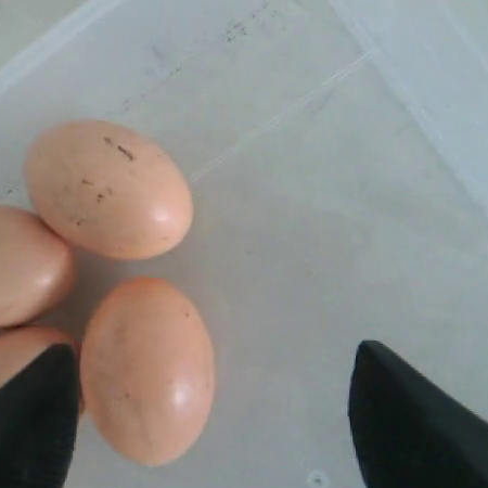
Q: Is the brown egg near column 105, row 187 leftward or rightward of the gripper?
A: Left.
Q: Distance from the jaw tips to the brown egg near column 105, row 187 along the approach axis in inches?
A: Approximately 2.0 in.
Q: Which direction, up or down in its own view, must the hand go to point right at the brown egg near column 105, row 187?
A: Up.
